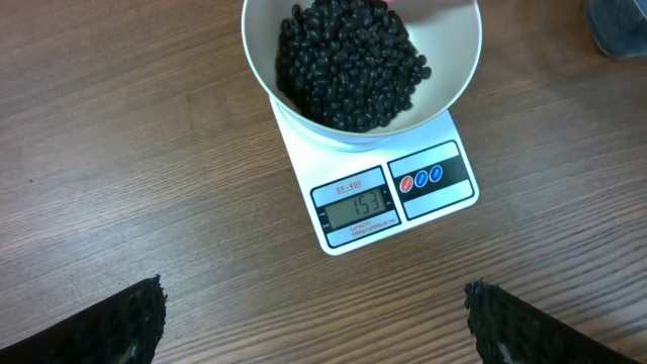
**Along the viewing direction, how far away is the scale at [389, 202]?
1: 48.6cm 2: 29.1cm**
2

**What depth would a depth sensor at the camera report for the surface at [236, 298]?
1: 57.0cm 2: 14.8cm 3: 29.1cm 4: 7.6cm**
3

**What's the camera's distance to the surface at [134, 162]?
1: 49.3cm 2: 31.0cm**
2

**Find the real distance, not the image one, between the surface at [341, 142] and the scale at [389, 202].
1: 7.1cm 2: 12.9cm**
1

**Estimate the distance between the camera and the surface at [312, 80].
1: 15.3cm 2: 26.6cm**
2

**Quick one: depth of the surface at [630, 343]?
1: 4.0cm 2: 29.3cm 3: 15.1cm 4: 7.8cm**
2

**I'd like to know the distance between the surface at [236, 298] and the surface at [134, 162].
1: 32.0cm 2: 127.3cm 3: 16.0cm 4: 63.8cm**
3

